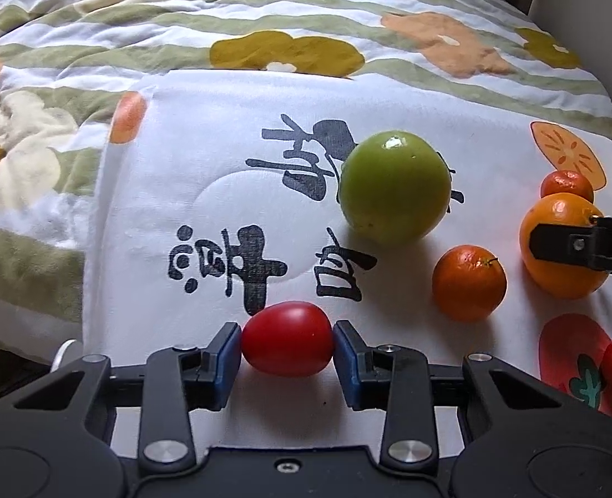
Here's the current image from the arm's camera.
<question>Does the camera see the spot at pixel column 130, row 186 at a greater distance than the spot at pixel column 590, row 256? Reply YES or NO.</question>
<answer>YES</answer>
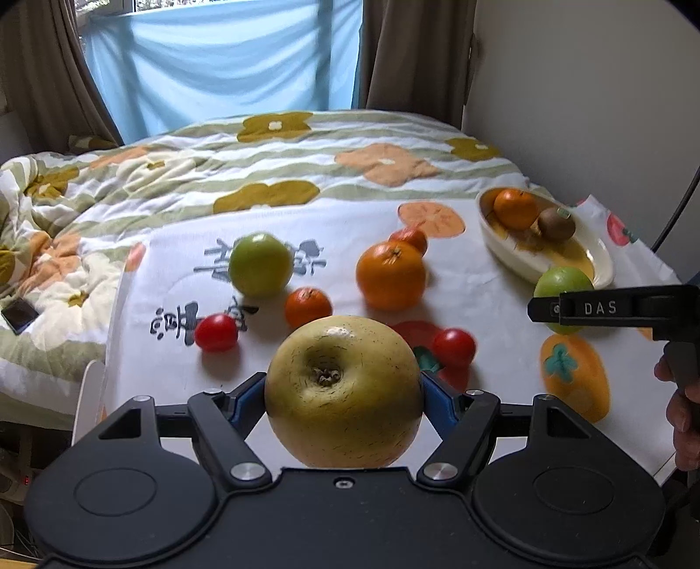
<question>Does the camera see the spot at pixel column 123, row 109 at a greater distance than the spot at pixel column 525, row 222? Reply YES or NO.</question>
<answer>YES</answer>
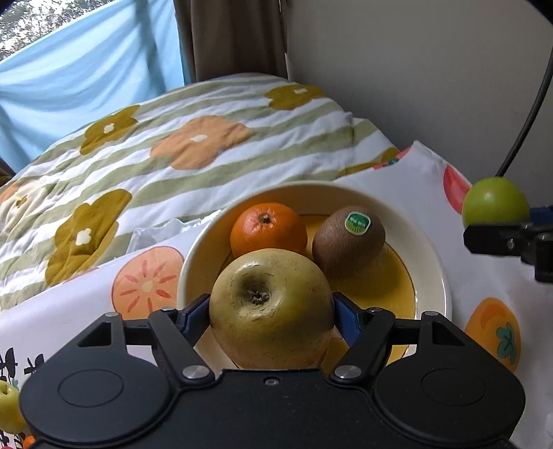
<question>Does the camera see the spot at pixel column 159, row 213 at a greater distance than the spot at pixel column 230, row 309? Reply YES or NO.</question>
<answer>YES</answer>
